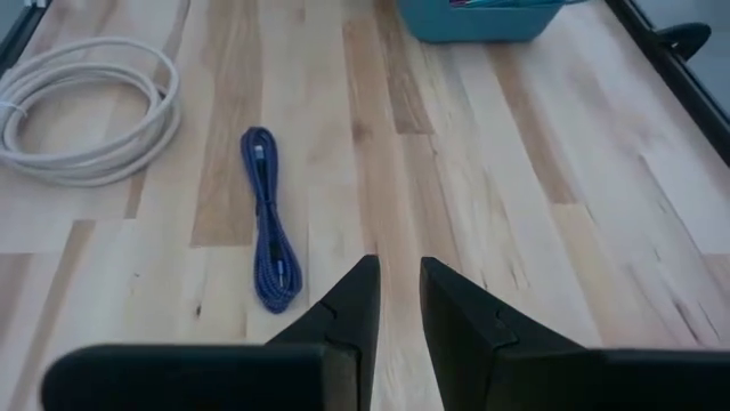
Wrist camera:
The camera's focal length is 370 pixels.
How far is the little at x=274, y=254 from me, looking through this camera?
Answer:
27.2 centimeters.
Estimate how far from the lens point x=561, y=212 is.
Answer:
33.4 centimeters.
What depth would a depth sensor at the camera report for point x=441, y=296?
Answer:
8.3 centimeters.
What distance is there between point x=441, y=296 and the little at x=274, y=254?
Answer:
20.7 centimeters.
Let me know the depth of point x=333, y=267.
Answer:
28.2 centimeters.
Which one is more in the foreground, point x=98, y=340 or point x=175, y=389?
Answer:
Point x=175, y=389.
Depth-wise, which is further back, point x=631, y=217 or point x=65, y=344?
Answer:
Point x=631, y=217.
